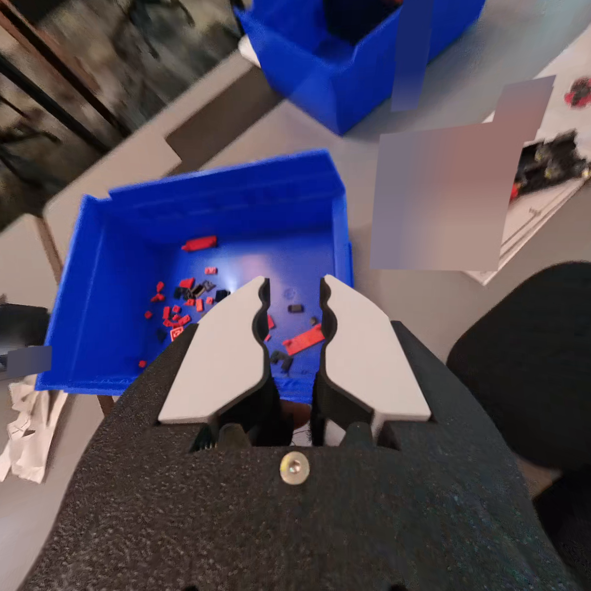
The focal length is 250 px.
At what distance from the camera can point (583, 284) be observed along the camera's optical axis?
225 millimetres

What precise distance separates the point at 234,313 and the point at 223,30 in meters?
2.58

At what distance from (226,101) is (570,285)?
1.835ft

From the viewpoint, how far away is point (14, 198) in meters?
1.77

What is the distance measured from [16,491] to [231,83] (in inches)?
27.46

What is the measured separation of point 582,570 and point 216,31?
275.1 centimetres

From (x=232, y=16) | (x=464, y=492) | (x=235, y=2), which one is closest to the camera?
(x=464, y=492)

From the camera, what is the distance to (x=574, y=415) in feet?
0.66

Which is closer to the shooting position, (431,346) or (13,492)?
(431,346)

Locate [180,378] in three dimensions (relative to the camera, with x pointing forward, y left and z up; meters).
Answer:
(0.073, 0.034, -0.025)

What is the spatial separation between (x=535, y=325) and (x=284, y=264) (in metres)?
0.26

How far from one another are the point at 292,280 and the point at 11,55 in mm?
3929

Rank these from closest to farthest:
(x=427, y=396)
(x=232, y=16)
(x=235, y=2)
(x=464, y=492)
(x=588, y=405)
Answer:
(x=464, y=492)
(x=427, y=396)
(x=588, y=405)
(x=235, y=2)
(x=232, y=16)

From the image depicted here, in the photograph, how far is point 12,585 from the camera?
274 millimetres

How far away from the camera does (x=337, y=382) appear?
0.07 m

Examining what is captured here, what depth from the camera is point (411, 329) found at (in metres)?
0.27

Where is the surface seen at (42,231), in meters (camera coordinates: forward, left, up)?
(0.454, 0.464, 0.116)

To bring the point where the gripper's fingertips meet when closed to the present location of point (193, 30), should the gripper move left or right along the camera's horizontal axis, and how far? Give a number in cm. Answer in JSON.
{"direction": "left", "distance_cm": 76.0}

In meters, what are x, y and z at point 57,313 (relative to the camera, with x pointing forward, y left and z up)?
(0.249, 0.239, -0.018)

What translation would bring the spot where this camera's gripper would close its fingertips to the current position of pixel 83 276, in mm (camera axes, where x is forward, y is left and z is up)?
(131, 235, 12)

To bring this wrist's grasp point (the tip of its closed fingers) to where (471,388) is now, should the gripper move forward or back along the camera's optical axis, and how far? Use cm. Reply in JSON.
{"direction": "forward", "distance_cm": 7.9}

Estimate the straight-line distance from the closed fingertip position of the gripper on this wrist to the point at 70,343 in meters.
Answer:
0.26

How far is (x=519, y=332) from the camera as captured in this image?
0.23 m

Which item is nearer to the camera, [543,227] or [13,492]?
[543,227]

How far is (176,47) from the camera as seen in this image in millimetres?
1844

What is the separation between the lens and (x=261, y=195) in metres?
0.27

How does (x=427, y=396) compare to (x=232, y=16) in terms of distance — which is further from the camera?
(x=232, y=16)
